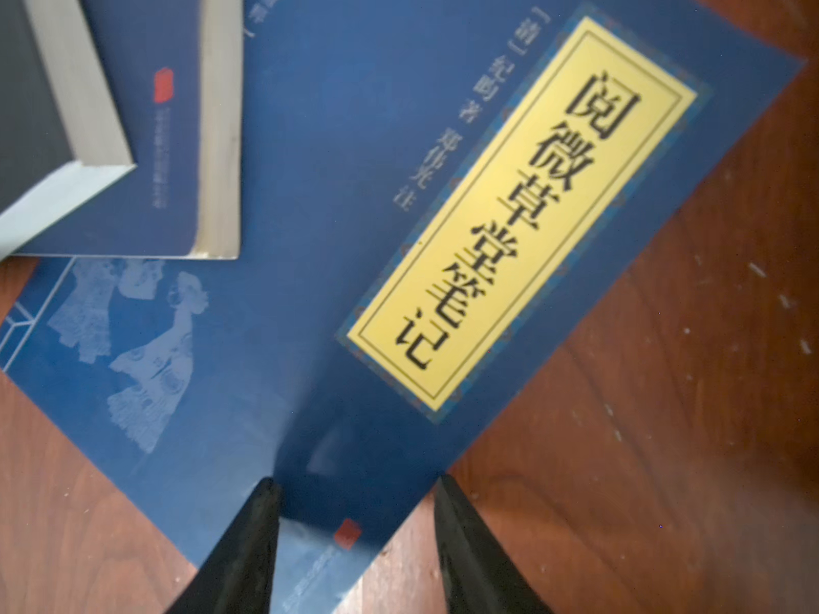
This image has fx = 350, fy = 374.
- How far does the navy book @ (476, 148) sit to either side of the jaws? Report lengths in inches. Use a full sentence.
- The horizontal offset in the image from the tool tip to the navy book @ (476, 148) is 1.1 in to the right.
- For alignment with the navy book @ (476, 148), how much vertical motion in the tool frame does the gripper need? Report lengths in inches. Use a full sentence.
- Measured in the wrist cam image, the navy book @ (476, 148)'s vertical distance from the end effector's aim line is 3.2 in up.
- Compute the distance along the gripper's forward axis from the finger tips to the navy book @ (476, 148). Report lengths in inches. Use a full sentence.
- Measured along the approach axis, the fingertips are short of the navy book @ (476, 148) by 1.3 in.
- How far forward is the dark book @ (5, 141), measured from the fingertips along where the gripper points? Report lengths in inches. Use a full sentence.
- The gripper's remaining advance to be level with the dark book @ (5, 141) is 0.9 in.
- Give the horizontal offset in the image from the fingertips to the dark book @ (5, 141). Report lengths in inches. Use a full sentence.
- The lateral offset of the dark book @ (5, 141) from the gripper fingertips is 3.3 in to the left.
